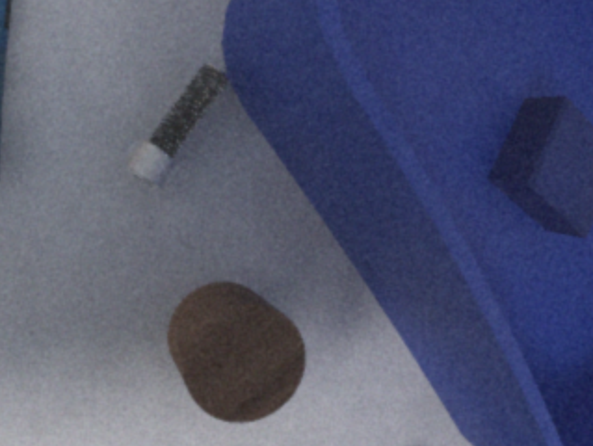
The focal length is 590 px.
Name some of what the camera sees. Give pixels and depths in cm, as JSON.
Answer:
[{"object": "bin", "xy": [456, 58], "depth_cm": 16.5}, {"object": "cylinder", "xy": [235, 352], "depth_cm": 12.8}, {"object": "bolt", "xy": [173, 129], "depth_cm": 13.3}, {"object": "block", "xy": [554, 166], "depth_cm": 15.7}]

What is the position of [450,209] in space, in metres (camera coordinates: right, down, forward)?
(0.045, -0.004, 0.170)

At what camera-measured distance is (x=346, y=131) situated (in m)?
0.106

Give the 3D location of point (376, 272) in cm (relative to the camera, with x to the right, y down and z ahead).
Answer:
(2.0, 1.2, 14.9)

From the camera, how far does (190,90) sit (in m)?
0.134

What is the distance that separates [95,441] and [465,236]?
0.396 ft

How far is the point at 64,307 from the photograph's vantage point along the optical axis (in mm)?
137

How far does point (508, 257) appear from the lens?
180 millimetres

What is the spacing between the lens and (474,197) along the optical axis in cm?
17.3

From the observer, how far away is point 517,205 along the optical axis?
0.177m

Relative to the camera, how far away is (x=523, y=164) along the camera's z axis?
0.160m

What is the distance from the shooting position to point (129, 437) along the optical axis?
146mm
